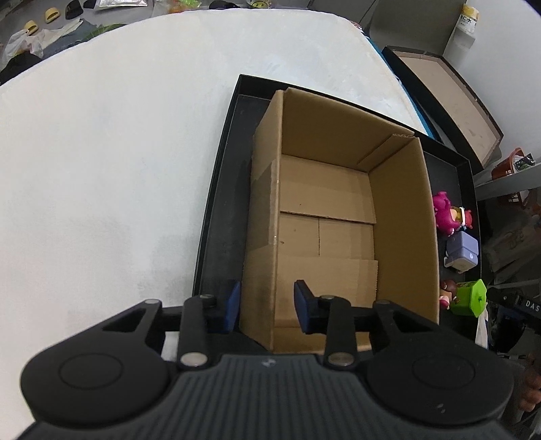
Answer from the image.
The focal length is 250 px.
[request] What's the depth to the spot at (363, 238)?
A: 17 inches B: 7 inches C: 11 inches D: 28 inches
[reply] C
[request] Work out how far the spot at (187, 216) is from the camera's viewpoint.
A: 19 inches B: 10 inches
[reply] B
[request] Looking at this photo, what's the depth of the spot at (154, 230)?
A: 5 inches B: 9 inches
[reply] B
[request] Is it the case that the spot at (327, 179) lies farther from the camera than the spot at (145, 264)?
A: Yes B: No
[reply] A
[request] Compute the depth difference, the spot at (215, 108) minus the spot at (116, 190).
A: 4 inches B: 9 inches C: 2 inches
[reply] C
